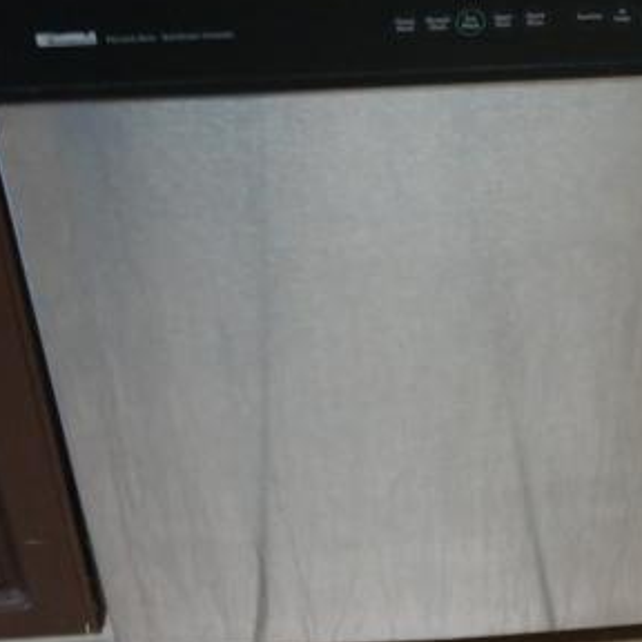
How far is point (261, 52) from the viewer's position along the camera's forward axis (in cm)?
83

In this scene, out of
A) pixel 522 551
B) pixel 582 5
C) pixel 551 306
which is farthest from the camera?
pixel 522 551

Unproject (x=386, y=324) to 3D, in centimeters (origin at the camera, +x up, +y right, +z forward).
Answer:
(0, 5, 97)

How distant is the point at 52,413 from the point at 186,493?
0.12 m

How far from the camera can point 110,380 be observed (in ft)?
3.30

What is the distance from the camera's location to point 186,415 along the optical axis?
1028 millimetres

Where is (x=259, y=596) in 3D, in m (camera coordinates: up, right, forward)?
(-0.24, -0.05, 1.18)

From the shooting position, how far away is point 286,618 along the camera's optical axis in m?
1.21

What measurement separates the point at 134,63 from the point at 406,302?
259 millimetres

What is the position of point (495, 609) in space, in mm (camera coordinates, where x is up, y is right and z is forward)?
(-260, 158, 1211)

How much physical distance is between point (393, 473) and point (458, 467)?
5 centimetres

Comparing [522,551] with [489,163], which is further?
[522,551]

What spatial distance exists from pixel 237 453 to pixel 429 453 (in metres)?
0.15

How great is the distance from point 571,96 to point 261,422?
350mm

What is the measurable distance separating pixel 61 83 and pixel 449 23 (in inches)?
9.6

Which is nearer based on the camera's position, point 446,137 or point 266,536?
point 446,137

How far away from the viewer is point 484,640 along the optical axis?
1312 millimetres

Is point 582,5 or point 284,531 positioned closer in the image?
point 582,5

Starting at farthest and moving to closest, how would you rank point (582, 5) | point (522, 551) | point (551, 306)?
point (522, 551) → point (551, 306) → point (582, 5)

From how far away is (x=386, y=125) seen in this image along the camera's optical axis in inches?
34.0

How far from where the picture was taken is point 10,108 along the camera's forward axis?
0.86m

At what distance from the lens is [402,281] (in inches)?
37.2

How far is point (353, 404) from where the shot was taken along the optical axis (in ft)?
3.35
